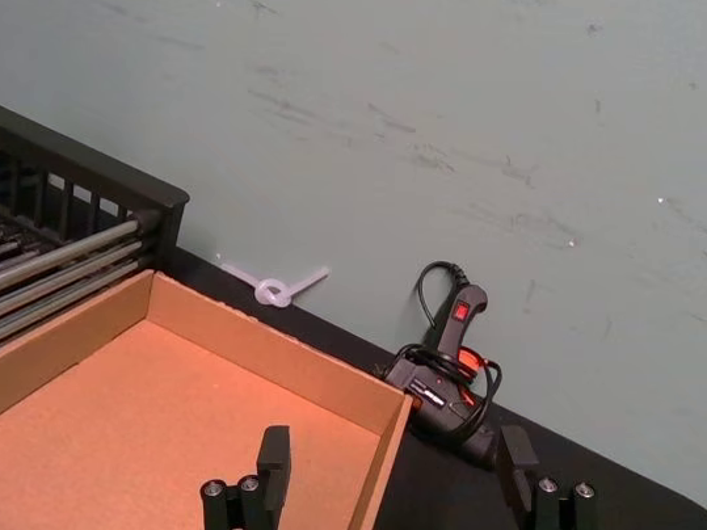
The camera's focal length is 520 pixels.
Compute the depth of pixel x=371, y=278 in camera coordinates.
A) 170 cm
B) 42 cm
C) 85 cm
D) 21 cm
B
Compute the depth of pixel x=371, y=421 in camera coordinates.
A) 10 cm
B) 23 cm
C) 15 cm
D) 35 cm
D
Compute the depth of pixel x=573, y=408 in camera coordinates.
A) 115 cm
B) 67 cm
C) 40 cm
C
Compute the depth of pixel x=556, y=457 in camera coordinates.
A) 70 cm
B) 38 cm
B
